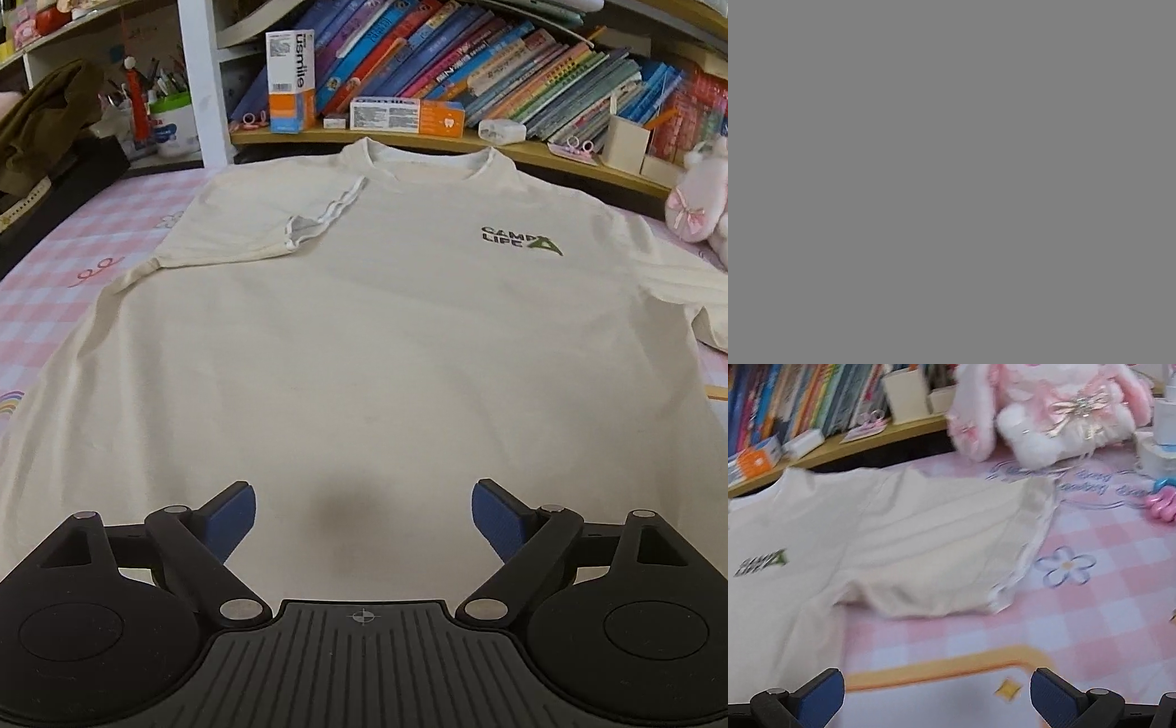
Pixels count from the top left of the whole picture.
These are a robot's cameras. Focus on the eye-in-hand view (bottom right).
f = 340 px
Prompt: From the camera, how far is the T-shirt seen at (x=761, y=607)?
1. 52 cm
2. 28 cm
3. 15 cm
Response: 2.

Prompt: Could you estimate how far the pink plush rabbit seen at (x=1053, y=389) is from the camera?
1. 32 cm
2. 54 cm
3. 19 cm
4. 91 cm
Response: 1.

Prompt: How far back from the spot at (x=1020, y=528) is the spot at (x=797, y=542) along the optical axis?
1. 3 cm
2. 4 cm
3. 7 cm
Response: 3.

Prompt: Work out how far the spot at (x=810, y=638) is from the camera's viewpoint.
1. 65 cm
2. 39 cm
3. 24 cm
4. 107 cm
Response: 3.

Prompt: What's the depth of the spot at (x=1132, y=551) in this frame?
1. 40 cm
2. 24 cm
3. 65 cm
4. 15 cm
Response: 2.

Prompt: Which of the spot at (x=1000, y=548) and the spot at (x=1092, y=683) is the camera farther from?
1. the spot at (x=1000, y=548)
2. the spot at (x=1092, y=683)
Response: 1.

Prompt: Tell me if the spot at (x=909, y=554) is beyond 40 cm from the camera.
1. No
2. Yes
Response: 1.

